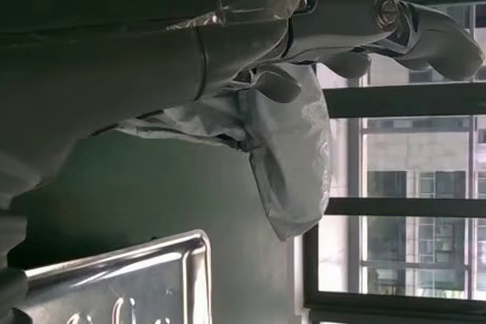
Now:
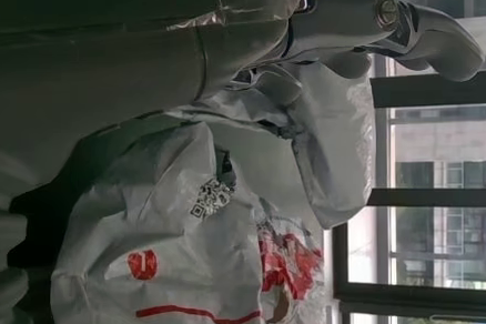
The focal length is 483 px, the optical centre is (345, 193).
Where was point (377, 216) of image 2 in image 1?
[349, 225]
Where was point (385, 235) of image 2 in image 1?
[356, 244]
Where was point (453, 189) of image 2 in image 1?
[425, 198]
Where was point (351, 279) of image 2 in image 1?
[321, 287]
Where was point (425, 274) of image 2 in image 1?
[397, 283]
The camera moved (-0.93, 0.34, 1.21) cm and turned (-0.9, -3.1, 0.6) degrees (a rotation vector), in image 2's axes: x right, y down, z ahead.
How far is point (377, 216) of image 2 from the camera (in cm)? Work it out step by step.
Match in image 1: (349, 225)
Lens distortion: small
Corrected for the turn = (349, 225) rotated by (0.9, 3.1, -0.6) degrees = (375, 217)
Parallax in x = 375 - 377 = -2 px, too small to triangulate
Depth by eye ≈ 313.3 cm
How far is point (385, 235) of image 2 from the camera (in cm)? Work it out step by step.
Match in image 1: (356, 244)
Lens distortion: small
Corrected for the turn = (356, 244) rotated by (0.9, 3.1, -0.6) degrees = (383, 236)
Parallax in x = 383 - 385 = -2 px, too small to triangulate
Depth by eye ≈ 311.5 cm
